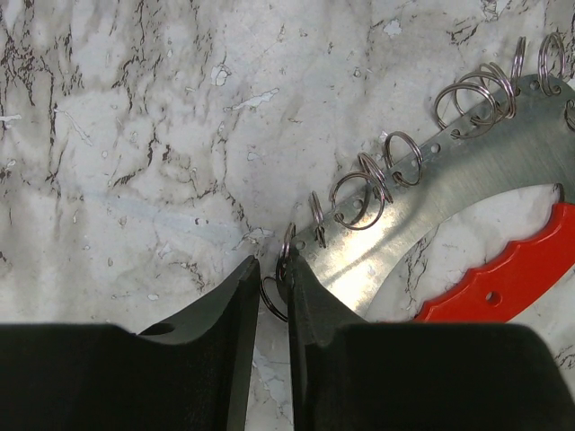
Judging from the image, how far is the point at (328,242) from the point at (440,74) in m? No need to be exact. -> 0.08 metres
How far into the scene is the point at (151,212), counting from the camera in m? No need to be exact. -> 0.15 metres
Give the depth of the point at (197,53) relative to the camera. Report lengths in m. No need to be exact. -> 0.14 metres
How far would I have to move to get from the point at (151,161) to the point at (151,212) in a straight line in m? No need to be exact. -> 0.02 metres
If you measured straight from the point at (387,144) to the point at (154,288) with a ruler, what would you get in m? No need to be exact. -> 0.12 metres
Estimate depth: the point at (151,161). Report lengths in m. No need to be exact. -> 0.15 metres
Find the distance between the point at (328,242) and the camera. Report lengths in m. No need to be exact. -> 0.15 metres
